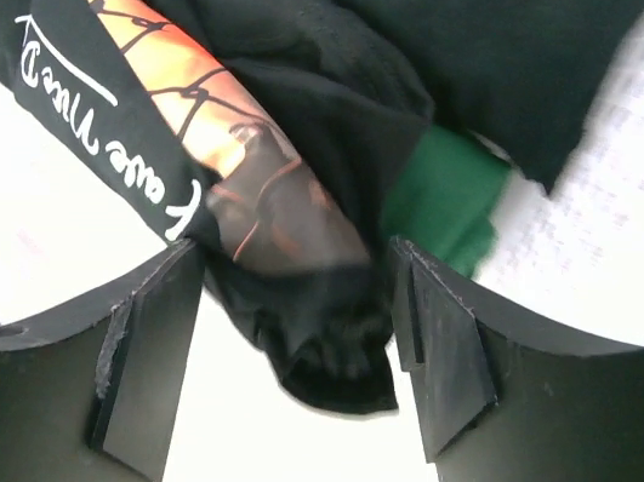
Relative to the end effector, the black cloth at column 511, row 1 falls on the right.
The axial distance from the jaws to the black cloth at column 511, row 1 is five centimetres.
